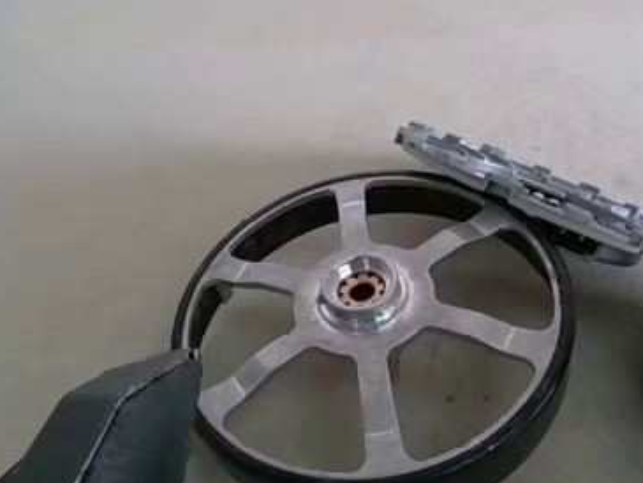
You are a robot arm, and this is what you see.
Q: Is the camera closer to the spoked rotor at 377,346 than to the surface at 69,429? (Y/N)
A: N
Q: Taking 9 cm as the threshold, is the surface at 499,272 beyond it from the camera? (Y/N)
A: Y
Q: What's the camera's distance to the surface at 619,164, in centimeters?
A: 24.1 cm
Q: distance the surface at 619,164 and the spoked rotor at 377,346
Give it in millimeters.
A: 152 mm
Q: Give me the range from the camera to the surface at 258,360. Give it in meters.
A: 0.135 m
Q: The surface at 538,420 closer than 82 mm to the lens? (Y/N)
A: N
